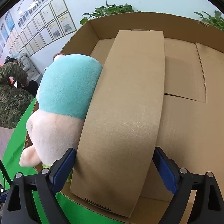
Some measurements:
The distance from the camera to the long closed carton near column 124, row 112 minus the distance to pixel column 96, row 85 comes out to -0.8 inches.
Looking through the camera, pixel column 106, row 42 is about 9.4 inches away.
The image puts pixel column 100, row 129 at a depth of 4.2 inches.
